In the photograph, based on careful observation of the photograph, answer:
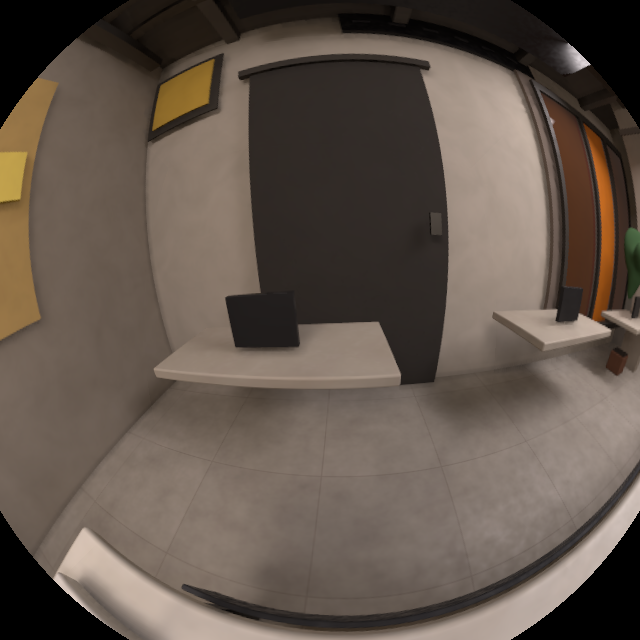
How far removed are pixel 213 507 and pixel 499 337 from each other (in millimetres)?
2178

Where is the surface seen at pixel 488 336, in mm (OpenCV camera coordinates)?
(1314, 129, 1406)

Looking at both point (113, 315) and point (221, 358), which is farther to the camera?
point (113, 315)

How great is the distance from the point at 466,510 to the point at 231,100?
2.752 meters

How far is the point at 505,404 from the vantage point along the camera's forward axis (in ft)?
3.602

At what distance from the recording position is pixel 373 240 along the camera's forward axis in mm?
1223

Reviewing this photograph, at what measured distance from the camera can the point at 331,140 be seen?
103.1 cm

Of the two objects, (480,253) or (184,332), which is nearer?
(480,253)

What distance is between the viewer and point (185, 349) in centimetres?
95.2

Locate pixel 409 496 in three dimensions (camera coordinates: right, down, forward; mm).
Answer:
(397, 782, 723)

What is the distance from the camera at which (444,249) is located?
1.191 m

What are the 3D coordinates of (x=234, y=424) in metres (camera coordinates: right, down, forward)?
(-0.545, 0.666, 1.255)

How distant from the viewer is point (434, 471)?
32.20 inches

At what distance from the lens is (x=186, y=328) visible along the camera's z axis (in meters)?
1.609

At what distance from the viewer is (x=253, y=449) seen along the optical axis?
3.501 feet

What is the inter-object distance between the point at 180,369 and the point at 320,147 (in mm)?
1372

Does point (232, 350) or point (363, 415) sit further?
point (363, 415)

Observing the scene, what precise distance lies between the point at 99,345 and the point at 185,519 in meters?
1.152

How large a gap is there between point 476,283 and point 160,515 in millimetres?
2303

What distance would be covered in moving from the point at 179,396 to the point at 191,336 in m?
0.511

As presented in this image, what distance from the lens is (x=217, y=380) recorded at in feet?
2.439
